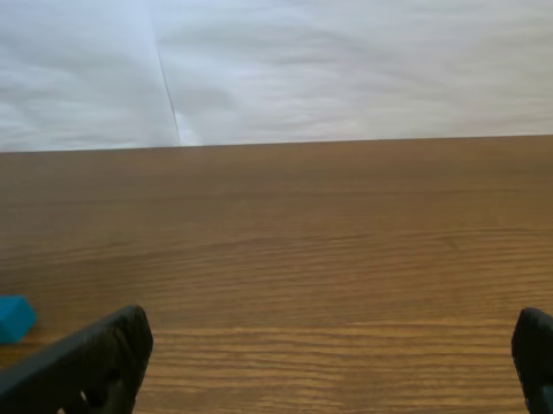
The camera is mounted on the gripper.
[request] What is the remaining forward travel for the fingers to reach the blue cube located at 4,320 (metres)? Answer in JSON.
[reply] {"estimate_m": 0.143}
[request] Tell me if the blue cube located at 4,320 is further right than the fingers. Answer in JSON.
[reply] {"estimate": false}
